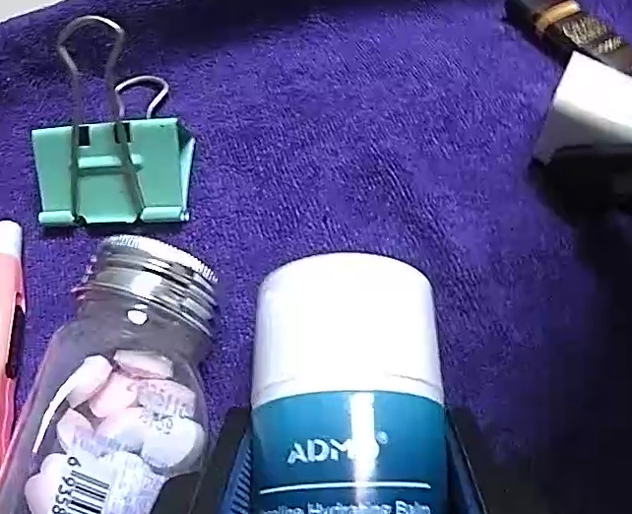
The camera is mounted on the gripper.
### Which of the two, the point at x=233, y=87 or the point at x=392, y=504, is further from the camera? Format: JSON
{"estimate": "point at x=233, y=87"}

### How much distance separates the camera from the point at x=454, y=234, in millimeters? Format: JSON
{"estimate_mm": 150}

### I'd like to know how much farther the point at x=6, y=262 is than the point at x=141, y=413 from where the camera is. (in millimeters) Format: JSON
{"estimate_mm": 37}

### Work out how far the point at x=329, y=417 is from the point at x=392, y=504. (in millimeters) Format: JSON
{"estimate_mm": 17}

